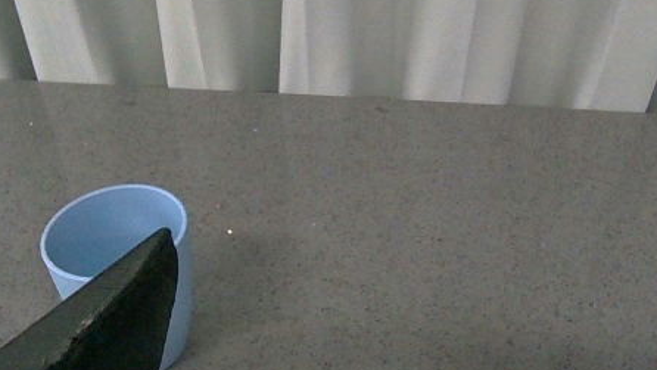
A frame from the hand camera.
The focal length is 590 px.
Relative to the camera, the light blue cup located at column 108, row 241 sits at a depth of 36.9 cm.
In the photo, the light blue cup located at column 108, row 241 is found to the left of the gripper.
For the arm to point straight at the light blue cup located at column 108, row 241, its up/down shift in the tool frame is 17.7 cm down.
